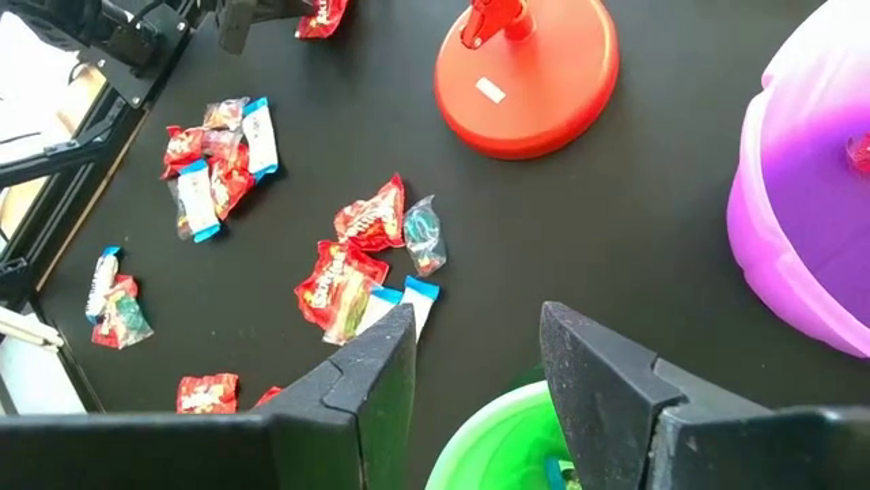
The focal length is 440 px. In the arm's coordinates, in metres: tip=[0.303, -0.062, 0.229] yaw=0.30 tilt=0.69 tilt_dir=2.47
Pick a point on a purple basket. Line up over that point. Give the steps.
Purple basket: at (798, 203)
Where the gripper would land: (597, 331)
Offset right in the image: about 0.129 m
Offset up in the image: about 0.078 m
Image right, in the arm's axes = (cos(yaw), sin(yaw)) = (cos(0.30), sin(0.30)) = (0.955, 0.296)
Image up, in the arm's axes = (-sin(yaw), cos(yaw)) = (-0.296, 0.955)
Move = offset right * image right + offset up * image up = 0.129 * (0.955, 0.296) + 0.078 * (-0.296, 0.955) = (0.100, 0.113) m
Target = tip + move = (0.303, -0.062) + (0.100, 0.113) = (0.403, 0.051) m
Distance to move = sqrt(0.100^2 + 0.113^2) = 0.151 m
Already lined up (within 0.02 m)? 0.151 >= 0.02, so no
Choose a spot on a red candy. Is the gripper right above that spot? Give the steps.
Red candy: at (370, 218)
Where the gripper would land: (597, 331)
Offset right in the image: about -0.179 m
Offset up in the image: about 0.096 m
Image right, in the arm's axes = (cos(yaw), sin(yaw)) = (cos(0.30), sin(0.30)) = (0.955, 0.296)
Image up, in the arm's axes = (-sin(yaw), cos(yaw)) = (-0.296, 0.955)
Move = offset right * image right + offset up * image up = -0.179 * (0.955, 0.296) + 0.096 * (-0.296, 0.955) = (-0.199, 0.039) m
Target = tip + move = (0.303, -0.062) + (-0.199, 0.039) = (0.104, -0.023) m
Distance to move = sqrt((-0.199)^2 + 0.039^2) = 0.203 m
Lined up (within 0.02 m)? 0.203 >= 0.02, so no
